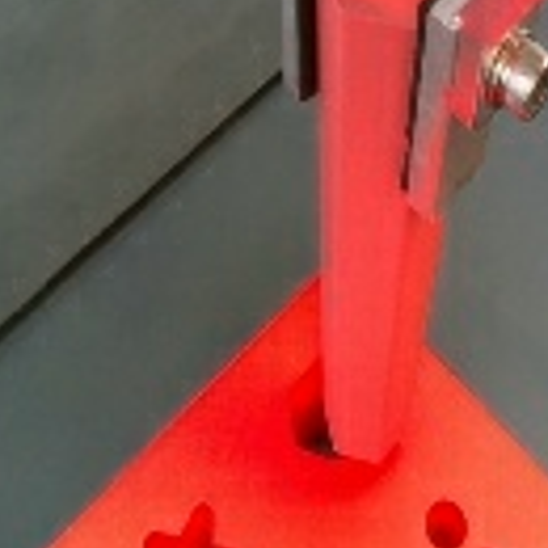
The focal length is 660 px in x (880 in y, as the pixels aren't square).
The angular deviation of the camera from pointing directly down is 36°.
